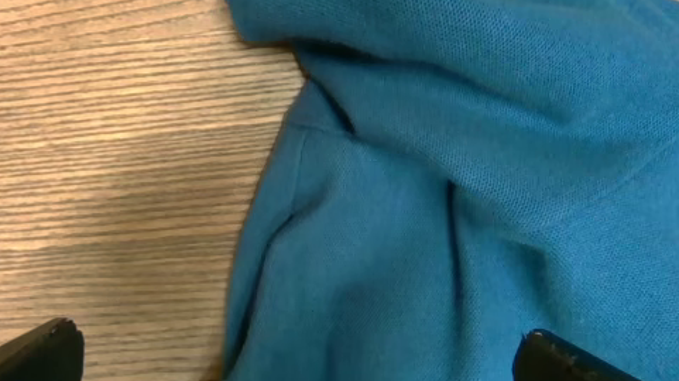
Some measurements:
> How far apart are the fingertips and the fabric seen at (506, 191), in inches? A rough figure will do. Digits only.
3
